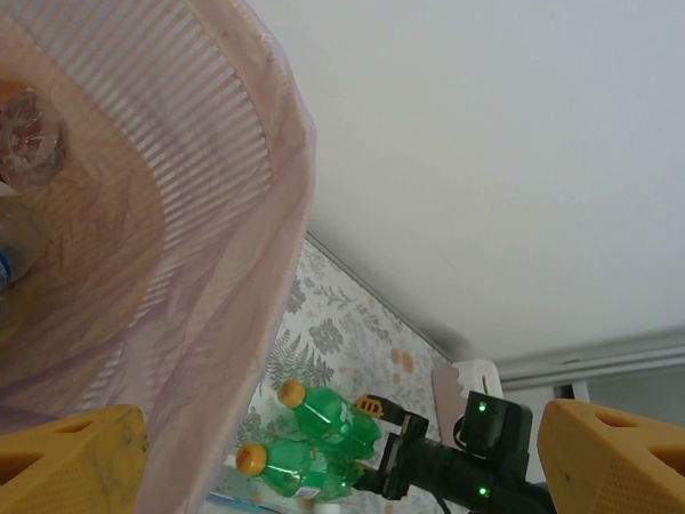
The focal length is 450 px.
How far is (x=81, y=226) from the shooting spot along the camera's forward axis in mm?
285

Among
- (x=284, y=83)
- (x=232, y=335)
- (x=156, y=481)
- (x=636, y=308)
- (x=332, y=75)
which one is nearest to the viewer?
(x=156, y=481)

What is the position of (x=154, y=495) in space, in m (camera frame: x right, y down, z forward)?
(-0.048, 0.061, 0.113)

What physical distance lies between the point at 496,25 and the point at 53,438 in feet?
1.679

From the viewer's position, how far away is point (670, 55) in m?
0.464

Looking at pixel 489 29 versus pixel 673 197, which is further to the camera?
pixel 673 197

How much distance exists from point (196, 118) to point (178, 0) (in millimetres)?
53

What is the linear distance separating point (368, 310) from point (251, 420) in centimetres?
31.2

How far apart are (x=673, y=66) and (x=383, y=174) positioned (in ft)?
1.117

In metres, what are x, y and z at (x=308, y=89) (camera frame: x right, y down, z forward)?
(-0.041, -0.202, 0.542)

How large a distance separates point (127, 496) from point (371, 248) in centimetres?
68.8

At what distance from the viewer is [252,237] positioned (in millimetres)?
185

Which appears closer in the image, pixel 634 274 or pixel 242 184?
pixel 242 184

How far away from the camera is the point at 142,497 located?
4.46 inches

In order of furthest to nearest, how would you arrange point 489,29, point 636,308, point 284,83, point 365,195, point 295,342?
point 636,308, point 365,195, point 295,342, point 489,29, point 284,83

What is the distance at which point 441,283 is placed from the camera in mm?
825

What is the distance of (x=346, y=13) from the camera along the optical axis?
467mm

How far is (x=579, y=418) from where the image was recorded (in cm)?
8.0

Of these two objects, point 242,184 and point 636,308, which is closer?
point 242,184

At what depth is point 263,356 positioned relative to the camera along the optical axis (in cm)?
14.5

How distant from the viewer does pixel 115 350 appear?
20.0 centimetres

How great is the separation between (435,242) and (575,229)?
20.7 centimetres

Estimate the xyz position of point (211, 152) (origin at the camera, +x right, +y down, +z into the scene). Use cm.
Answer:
(-6.6, -5.3, 22.6)
